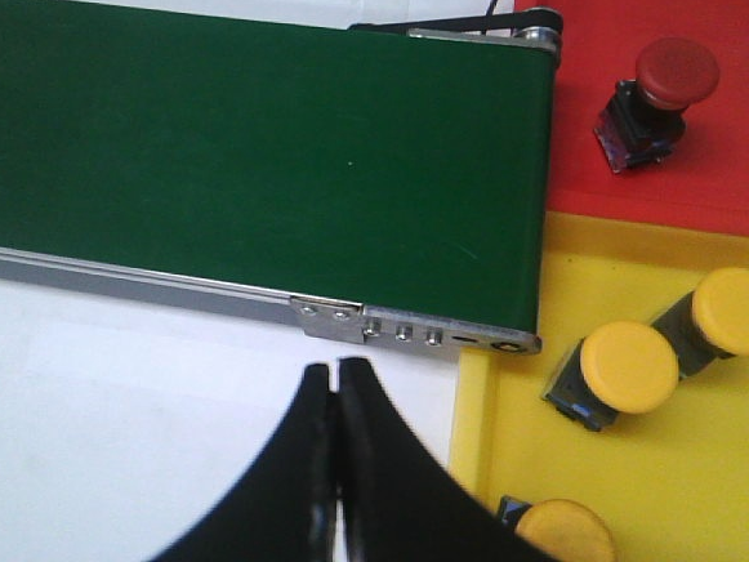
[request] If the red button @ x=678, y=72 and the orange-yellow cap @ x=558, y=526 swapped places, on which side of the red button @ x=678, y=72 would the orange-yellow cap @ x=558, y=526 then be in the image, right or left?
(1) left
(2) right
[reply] (2)
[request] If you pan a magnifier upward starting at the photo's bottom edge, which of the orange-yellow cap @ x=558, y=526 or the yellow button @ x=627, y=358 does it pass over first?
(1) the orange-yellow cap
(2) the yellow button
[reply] (1)
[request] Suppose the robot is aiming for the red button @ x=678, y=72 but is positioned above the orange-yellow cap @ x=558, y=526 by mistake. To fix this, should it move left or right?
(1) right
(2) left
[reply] (1)
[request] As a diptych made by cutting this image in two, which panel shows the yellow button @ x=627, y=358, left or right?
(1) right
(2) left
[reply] (1)
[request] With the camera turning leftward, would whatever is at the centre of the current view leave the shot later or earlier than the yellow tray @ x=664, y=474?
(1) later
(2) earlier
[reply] (1)
